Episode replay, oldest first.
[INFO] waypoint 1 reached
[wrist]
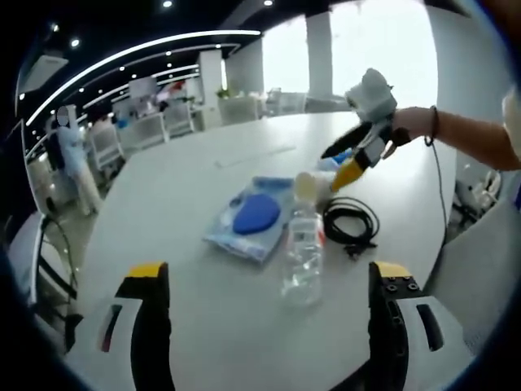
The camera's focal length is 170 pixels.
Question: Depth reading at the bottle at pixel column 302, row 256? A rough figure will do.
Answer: 20 cm

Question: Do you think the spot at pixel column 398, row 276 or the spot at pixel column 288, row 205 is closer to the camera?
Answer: the spot at pixel column 398, row 276

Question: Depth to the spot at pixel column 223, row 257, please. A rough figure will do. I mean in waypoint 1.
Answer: 25 cm

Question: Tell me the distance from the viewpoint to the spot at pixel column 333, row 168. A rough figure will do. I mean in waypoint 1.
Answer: 44 cm

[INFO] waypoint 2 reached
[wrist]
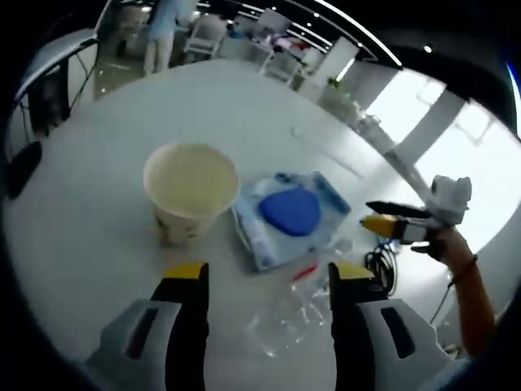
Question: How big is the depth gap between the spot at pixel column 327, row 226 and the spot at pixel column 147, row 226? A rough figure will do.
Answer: 11 cm

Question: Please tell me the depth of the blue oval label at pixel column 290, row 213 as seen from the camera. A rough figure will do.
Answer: 23 cm

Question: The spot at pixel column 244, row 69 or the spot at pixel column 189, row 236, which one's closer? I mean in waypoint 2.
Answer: the spot at pixel column 189, row 236

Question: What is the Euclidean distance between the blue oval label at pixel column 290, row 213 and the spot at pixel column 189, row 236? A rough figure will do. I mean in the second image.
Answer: 14 cm

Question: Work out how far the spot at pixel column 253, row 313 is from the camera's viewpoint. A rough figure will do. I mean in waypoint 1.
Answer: 18 cm

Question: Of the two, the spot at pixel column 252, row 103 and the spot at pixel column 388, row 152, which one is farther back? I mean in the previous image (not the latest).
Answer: the spot at pixel column 252, row 103

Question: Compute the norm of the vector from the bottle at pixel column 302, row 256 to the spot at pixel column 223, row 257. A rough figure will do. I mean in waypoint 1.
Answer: 13 cm

